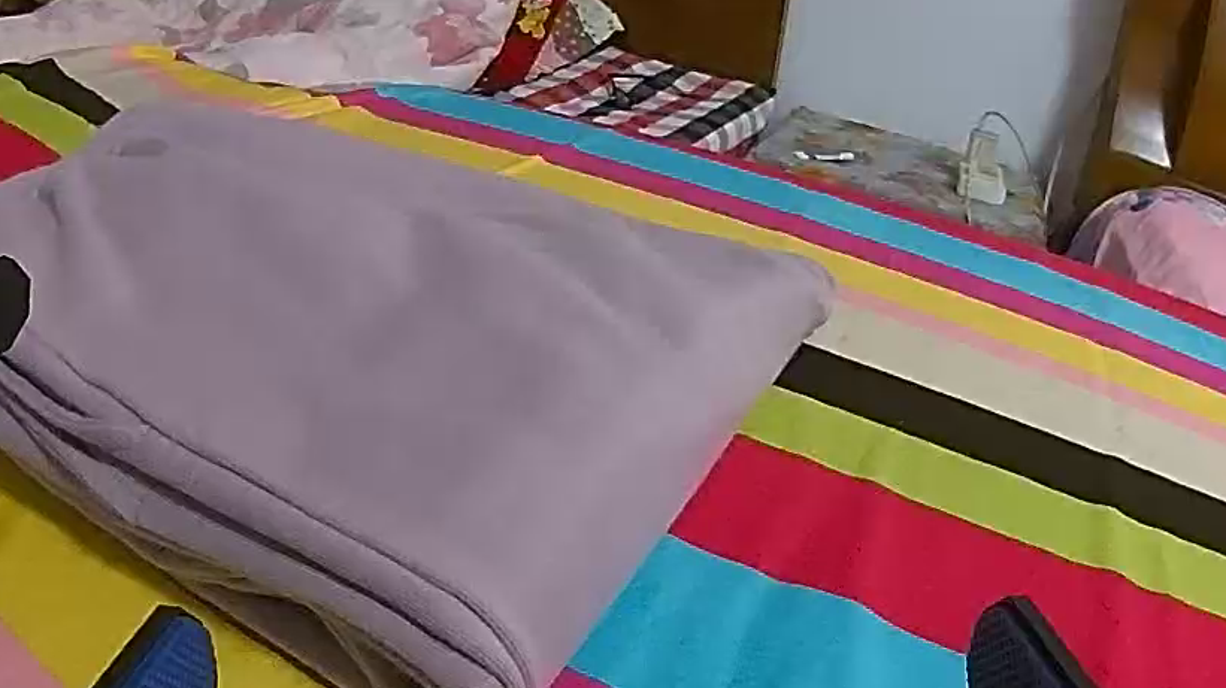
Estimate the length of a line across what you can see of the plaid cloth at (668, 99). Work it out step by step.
True size ~ 37.8 cm
Endpoints: (556, 71), (766, 125)
Size in pixels = sqrt((766 - 556)**2 + (125 - 71)**2) = 217 px
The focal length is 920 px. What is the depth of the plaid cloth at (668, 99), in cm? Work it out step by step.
Distance from the camera = focal length * true size / size in pixels = 920 * 37.8 / 217 = 160.3 cm
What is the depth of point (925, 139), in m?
1.662
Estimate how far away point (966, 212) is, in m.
1.315
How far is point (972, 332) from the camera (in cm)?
46.4
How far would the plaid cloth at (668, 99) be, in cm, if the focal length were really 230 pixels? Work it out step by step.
Distance from the camera = focal length * true size / size in pixels = 230 * 37.8 / 217 = 40.1 cm
